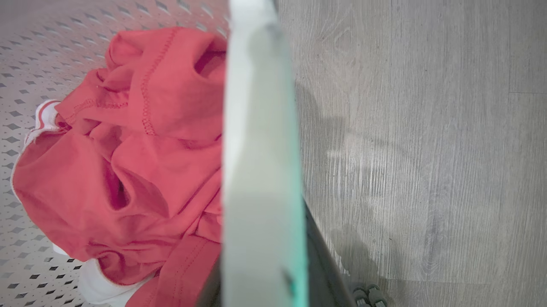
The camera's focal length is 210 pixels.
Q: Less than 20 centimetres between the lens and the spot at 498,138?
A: no
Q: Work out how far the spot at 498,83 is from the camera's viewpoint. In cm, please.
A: I'd say 30.6 centimetres.
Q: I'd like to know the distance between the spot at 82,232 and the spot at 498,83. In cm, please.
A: The distance is about 53.7 centimetres.
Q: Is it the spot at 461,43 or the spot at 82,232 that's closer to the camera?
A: The spot at 82,232 is nearer.
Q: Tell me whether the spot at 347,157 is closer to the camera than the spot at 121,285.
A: no
